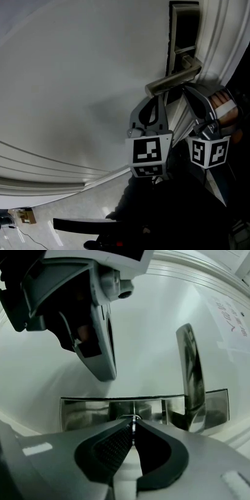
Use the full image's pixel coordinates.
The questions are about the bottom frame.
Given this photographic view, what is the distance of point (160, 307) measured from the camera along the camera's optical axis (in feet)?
0.60

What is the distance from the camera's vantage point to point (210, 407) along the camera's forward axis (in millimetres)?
120

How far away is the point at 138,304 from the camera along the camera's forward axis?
0.627 feet

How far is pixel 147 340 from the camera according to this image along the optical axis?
0.17 m

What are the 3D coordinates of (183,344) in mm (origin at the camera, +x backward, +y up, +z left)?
(-92, 37, -68)

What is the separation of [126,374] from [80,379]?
0.08 meters

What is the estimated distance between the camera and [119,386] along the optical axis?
15.3cm

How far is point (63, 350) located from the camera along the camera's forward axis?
7.15 inches

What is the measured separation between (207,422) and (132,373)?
0.540ft

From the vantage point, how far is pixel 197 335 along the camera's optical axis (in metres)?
0.16

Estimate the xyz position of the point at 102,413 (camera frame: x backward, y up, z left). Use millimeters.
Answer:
(-143, -61, 36)

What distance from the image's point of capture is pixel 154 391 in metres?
0.14

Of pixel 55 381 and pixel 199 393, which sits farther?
pixel 55 381

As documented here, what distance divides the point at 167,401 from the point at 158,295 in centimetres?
27.1

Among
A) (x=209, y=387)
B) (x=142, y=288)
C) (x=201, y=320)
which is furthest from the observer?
(x=142, y=288)

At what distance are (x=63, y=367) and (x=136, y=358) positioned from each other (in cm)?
14.6

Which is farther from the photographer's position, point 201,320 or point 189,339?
point 201,320
